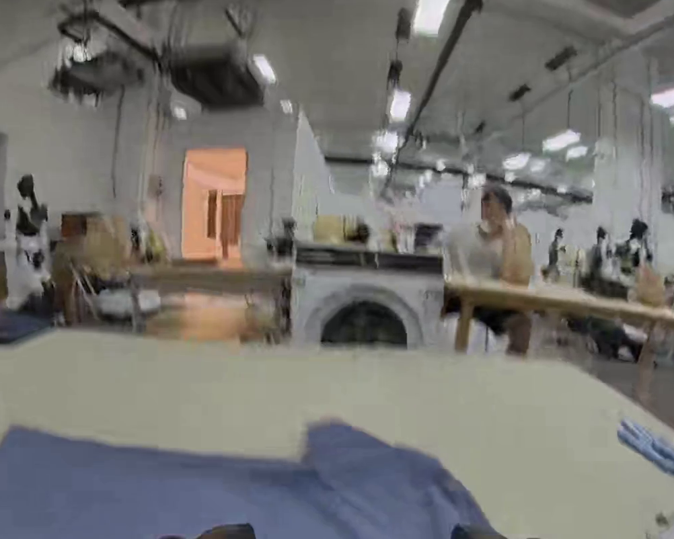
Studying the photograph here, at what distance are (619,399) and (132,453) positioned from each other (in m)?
1.041

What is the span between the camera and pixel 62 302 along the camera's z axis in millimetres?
3353

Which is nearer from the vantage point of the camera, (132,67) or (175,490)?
(175,490)

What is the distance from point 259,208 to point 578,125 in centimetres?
595.8

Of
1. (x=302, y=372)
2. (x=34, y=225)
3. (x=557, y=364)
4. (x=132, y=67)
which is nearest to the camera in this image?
(x=302, y=372)

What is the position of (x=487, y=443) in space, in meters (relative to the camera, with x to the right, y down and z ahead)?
(0.237, 0.264, 0.521)

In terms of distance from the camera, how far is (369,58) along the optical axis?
6.267 meters

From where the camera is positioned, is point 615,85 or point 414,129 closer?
point 615,85

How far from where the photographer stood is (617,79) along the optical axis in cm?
506.5

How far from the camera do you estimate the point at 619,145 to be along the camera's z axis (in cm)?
517.6

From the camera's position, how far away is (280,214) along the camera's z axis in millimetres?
6337

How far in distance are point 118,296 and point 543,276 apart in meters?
6.263

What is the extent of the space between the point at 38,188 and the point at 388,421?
18.821ft

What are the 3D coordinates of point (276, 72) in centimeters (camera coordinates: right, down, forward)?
(-109.6, -368.4, 655.1)

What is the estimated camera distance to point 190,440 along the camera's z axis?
49.0cm

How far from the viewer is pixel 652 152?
5008 mm

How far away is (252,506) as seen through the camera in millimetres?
356

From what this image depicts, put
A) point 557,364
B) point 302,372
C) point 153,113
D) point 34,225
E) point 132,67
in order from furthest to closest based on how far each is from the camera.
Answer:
1. point 153,113
2. point 132,67
3. point 34,225
4. point 557,364
5. point 302,372

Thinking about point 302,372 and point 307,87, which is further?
point 307,87

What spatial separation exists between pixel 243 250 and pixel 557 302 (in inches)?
220.69

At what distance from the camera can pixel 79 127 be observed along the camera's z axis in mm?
5001

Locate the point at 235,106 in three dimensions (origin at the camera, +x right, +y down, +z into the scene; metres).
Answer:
(-1.688, -2.814, 6.086)

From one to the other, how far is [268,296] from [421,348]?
70.2 centimetres
